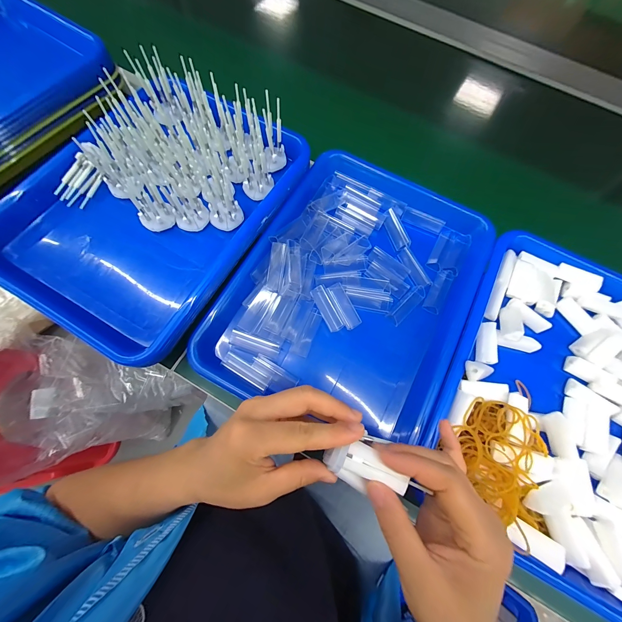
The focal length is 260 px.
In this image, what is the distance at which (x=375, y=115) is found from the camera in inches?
59.21

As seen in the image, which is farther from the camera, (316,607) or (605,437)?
(605,437)

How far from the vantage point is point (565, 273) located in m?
0.317

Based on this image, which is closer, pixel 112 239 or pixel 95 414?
pixel 112 239

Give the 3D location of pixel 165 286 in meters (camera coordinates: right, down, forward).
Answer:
(-0.162, -0.027, 0.293)

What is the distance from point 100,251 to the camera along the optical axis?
11.81 inches

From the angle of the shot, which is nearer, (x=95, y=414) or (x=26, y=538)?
(x=26, y=538)

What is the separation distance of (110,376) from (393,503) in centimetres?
76.8

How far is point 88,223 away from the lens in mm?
317

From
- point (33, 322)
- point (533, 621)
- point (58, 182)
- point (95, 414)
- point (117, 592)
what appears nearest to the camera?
point (117, 592)

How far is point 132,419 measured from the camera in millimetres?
708

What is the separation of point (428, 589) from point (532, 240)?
359 mm

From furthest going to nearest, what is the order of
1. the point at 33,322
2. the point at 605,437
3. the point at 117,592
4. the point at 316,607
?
1. the point at 33,322
2. the point at 605,437
3. the point at 316,607
4. the point at 117,592

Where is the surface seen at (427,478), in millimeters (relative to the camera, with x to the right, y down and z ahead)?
(74, 107, 168)

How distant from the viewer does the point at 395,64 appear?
1.334m

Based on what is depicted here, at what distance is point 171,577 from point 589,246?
1.658 m

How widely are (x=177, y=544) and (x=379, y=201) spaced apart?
41.0 centimetres

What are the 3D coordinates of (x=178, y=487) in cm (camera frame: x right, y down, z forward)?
(-10.2, 13.6, 20.4)

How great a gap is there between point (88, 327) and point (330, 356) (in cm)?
36.7

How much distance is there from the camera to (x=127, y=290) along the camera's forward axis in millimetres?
285

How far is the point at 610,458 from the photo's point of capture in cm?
25.7

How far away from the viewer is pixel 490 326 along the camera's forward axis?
0.294 m

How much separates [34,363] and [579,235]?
1915 millimetres
